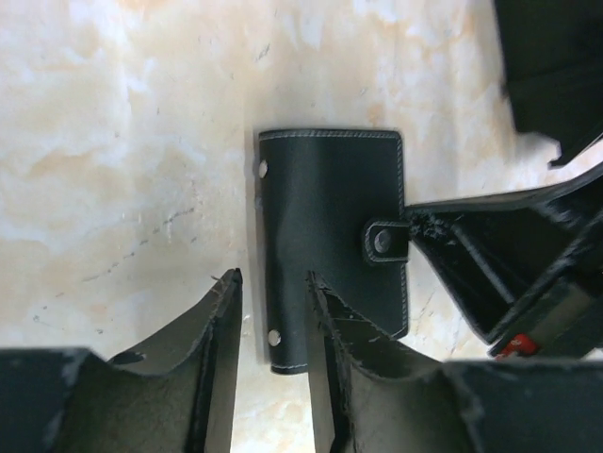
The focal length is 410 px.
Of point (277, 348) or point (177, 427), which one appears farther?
point (277, 348)

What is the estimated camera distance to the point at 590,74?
253mm

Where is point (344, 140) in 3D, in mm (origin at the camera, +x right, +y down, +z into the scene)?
(19, -40, 189)

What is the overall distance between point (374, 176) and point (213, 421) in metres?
0.146

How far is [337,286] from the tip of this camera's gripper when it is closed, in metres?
0.050

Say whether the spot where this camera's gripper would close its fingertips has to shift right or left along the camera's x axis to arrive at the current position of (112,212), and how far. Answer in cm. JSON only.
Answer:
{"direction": "left", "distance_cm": 5.8}

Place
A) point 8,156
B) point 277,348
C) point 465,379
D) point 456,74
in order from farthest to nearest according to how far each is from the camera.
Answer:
point 456,74 > point 277,348 > point 8,156 > point 465,379

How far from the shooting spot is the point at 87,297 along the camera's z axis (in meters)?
0.139

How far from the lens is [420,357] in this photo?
7.9 centimetres

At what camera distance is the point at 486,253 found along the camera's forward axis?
0.187 metres

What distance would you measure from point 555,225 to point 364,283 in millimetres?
81

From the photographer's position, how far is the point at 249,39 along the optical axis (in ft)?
0.577

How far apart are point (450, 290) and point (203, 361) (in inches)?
6.07

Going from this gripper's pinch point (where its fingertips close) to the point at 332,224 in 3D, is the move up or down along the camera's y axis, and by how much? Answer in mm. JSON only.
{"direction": "up", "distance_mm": 20}

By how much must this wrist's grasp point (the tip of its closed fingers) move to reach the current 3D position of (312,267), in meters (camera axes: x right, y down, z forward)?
(0.015, -0.001, 0.034)

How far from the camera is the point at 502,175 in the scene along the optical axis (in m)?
0.299

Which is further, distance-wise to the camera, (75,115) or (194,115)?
(194,115)

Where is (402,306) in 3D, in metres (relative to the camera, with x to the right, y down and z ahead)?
(0.052, 0.041, 0.214)

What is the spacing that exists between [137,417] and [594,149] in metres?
0.458

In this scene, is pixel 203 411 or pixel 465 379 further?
pixel 203 411

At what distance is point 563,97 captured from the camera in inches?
10.65

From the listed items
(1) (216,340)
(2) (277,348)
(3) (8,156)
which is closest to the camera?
(1) (216,340)

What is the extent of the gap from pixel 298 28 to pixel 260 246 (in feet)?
0.341

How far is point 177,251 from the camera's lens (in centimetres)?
15.9

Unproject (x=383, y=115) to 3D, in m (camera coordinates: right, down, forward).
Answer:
(0.045, -0.061, 0.226)

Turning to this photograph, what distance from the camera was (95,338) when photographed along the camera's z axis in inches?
5.55

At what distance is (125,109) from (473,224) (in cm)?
15.6
